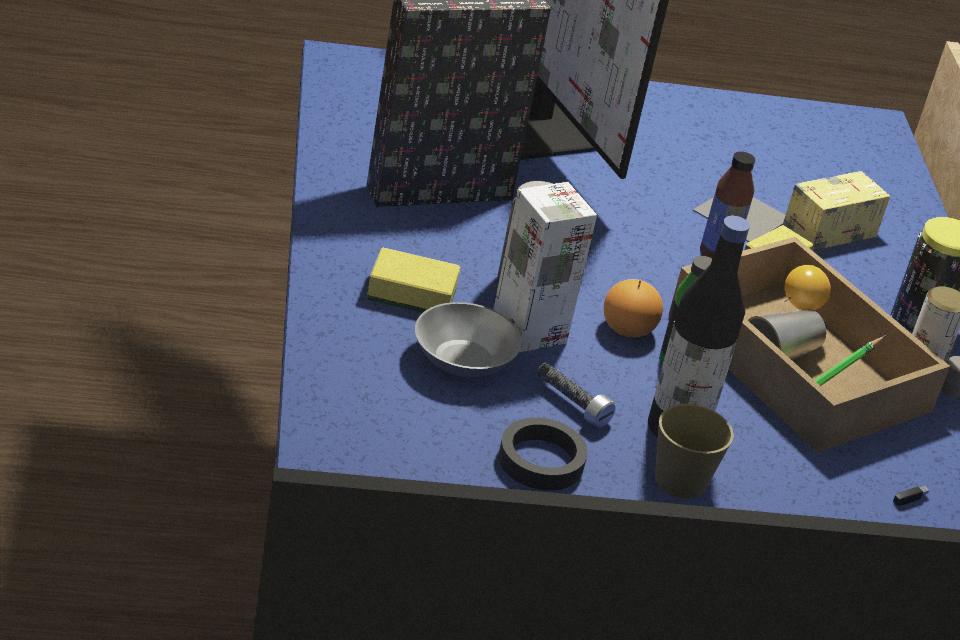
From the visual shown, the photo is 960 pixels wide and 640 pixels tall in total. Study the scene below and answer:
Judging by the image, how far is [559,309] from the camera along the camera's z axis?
7.783 feet

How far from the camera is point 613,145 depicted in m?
2.620

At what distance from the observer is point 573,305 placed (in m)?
2.380

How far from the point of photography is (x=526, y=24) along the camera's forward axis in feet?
8.173

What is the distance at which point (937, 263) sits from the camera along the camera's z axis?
247.5cm

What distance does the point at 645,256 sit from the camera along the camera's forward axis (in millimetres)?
2607

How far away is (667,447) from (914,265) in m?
0.535

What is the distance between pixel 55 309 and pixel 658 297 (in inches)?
66.37

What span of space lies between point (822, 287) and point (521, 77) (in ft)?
1.596

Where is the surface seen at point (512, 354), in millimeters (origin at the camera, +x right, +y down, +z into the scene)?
(40, 42, 2334)

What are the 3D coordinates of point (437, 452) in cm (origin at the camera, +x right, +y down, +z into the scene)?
(-4.9, 15.4, 220.9)

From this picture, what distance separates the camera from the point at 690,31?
16.829ft

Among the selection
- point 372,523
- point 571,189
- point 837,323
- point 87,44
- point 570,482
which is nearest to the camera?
point 372,523

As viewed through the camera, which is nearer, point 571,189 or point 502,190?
point 571,189

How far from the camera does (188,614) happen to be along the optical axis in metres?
3.148

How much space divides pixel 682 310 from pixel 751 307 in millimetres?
366

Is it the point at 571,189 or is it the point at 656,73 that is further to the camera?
the point at 656,73

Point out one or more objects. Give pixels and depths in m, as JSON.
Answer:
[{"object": "pencil", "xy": [848, 361], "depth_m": 2.398}]
